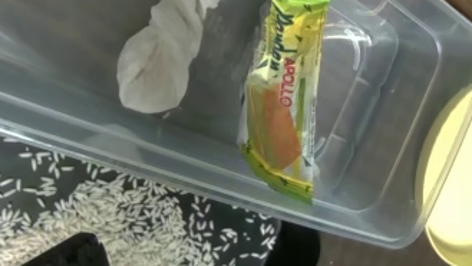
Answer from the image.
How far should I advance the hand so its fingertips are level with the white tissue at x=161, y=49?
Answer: Approximately 6.3 in
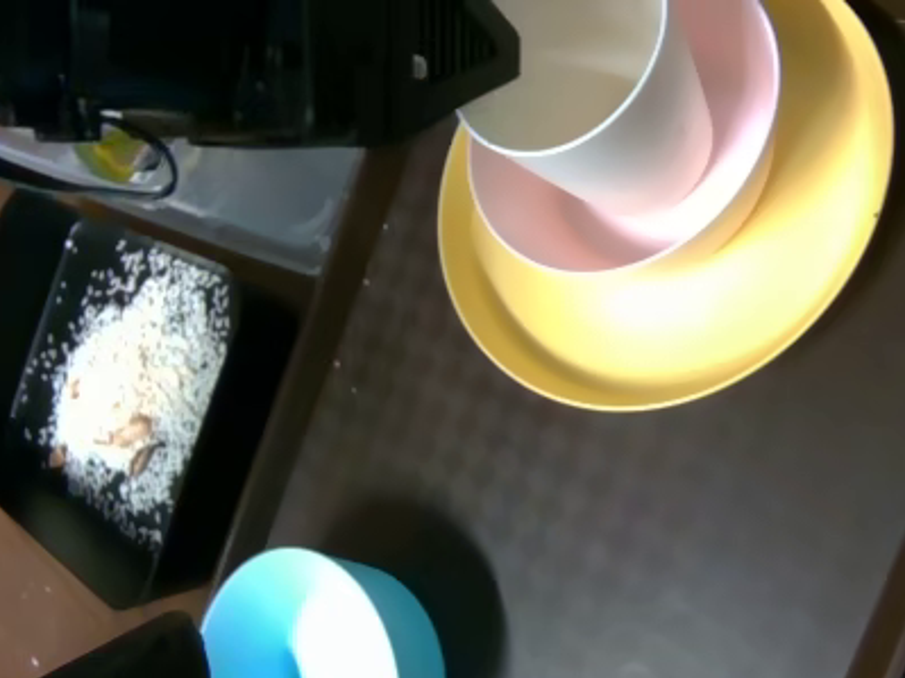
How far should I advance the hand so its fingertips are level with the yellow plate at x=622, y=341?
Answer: Approximately 8.2 in
